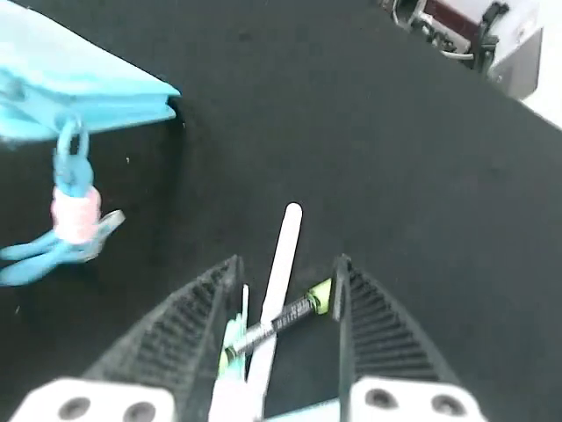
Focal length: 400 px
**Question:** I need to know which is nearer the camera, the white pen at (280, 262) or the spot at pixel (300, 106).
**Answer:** the white pen at (280, 262)

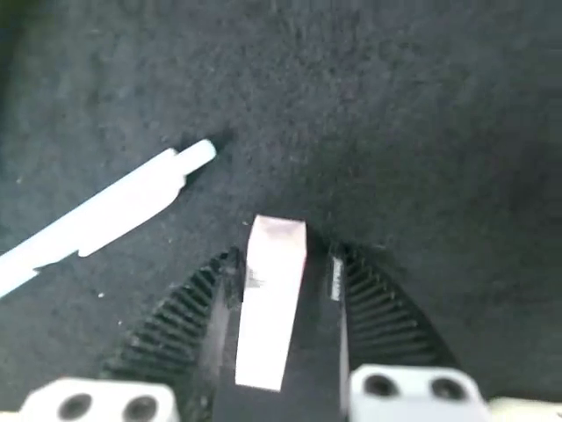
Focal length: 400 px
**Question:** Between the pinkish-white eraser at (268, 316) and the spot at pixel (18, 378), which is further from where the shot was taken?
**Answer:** the spot at pixel (18, 378)

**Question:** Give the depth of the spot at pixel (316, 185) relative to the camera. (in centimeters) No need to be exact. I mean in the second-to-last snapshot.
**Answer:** 31 centimetres

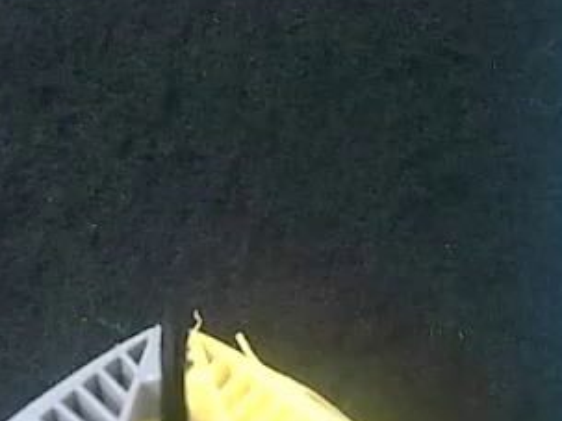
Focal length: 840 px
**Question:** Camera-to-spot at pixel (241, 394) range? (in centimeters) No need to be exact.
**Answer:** 12 centimetres

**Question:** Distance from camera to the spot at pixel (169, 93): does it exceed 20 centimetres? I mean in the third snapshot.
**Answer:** yes

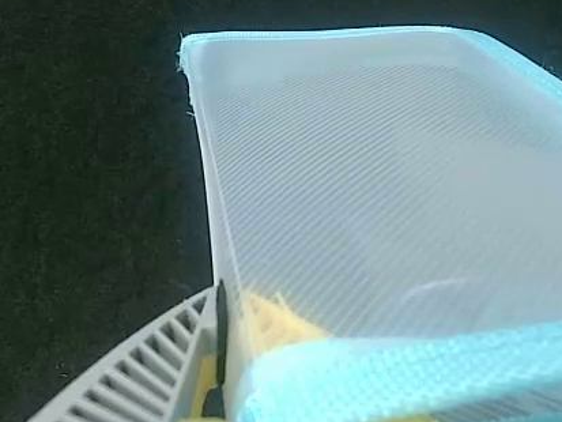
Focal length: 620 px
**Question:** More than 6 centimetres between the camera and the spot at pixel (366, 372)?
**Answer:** yes

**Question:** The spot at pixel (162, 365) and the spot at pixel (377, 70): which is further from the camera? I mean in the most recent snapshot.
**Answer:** the spot at pixel (377, 70)

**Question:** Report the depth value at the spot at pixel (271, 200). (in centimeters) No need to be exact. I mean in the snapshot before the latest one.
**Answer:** 23 centimetres

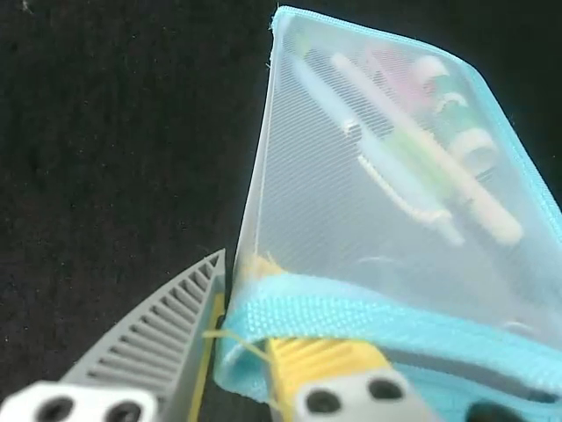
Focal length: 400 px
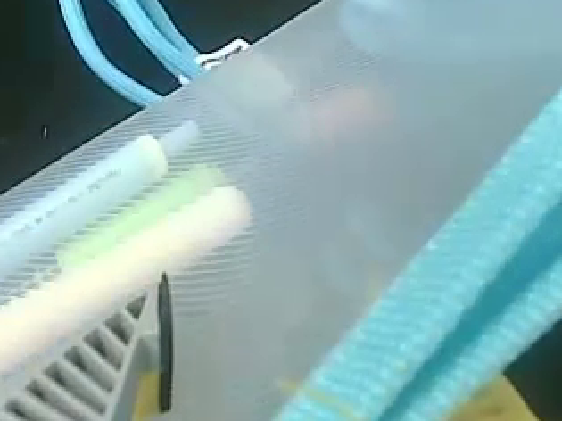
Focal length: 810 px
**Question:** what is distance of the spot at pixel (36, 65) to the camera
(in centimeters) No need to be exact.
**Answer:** 26 centimetres

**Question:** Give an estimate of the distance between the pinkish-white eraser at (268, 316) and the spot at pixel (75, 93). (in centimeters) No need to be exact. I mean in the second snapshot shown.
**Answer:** 9 centimetres

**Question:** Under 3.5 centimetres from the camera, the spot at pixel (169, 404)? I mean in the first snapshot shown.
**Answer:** no

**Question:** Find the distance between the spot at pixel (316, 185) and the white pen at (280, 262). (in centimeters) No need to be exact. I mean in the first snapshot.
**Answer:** 7 centimetres

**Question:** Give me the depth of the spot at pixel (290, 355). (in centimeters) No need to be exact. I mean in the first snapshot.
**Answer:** 26 centimetres

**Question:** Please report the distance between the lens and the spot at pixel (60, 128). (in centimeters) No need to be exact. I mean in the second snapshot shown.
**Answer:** 11 centimetres

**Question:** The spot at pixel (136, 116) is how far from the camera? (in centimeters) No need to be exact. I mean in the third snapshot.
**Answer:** 24 centimetres

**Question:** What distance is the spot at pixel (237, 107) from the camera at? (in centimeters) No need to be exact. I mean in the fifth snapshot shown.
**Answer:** 25 centimetres

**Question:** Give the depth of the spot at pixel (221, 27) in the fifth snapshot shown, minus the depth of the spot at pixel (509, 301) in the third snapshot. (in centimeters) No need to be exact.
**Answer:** 4 centimetres

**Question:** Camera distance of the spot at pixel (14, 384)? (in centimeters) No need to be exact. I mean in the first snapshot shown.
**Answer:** 22 centimetres

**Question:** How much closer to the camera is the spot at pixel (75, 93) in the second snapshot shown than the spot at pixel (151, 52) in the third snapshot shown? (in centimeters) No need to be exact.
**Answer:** 15 centimetres

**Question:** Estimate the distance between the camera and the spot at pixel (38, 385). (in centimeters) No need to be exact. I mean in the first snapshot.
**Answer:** 22 centimetres

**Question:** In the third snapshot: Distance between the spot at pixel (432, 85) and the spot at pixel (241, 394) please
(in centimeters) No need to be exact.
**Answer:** 15 centimetres

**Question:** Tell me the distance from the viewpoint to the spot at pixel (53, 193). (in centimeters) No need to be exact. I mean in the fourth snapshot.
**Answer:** 25 centimetres

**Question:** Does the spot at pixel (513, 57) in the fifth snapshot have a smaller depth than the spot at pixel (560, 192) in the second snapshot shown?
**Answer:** no

